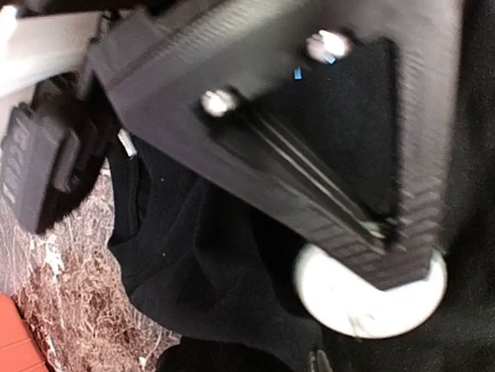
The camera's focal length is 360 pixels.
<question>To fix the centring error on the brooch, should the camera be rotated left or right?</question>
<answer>right</answer>
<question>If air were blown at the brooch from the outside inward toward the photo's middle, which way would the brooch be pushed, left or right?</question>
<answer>left</answer>
